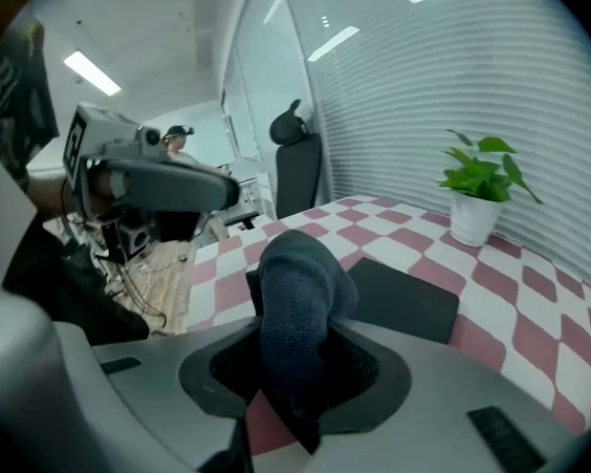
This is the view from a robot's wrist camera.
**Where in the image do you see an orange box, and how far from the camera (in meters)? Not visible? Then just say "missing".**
missing

**Work out how far the cloth at (294, 283) is from the camera's viewpoint. I need it in meters. Not visible? Then just say "missing".**
~0.095 m

**So how far away from us is the notebook at (407, 295) in this picture (meters)? Not visible? Then just say "missing".**
~0.164 m

